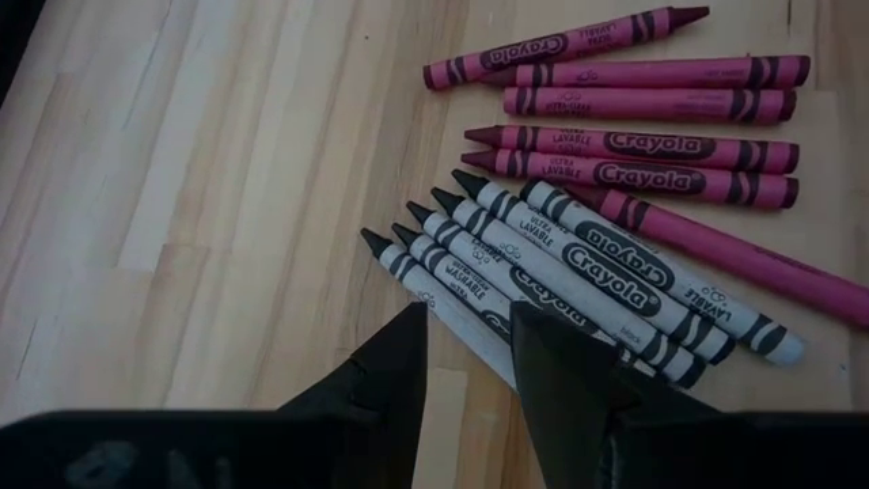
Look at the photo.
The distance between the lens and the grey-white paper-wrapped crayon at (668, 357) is eleven centimetres.
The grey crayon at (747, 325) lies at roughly eleven centimetres from the camera.
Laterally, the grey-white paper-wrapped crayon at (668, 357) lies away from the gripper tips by five centimetres right.
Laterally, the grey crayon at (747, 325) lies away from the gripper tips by seven centimetres right.
